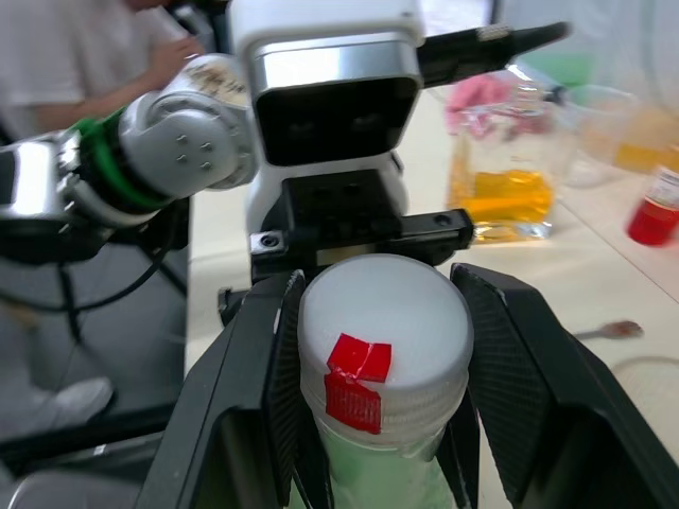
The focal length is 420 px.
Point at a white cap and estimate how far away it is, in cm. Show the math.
Position in the image: (389, 299)
Edge pixels: (385, 255), (385, 444)
Size in the image = 444 - 255 = 189 px
True size ≈ 4.1 cm
Depth = focal length · true size / size in the image = 420 · 4.1 / 189 = 9.1 cm
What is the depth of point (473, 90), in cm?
61.0
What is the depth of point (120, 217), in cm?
24.5
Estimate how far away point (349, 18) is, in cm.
9.4
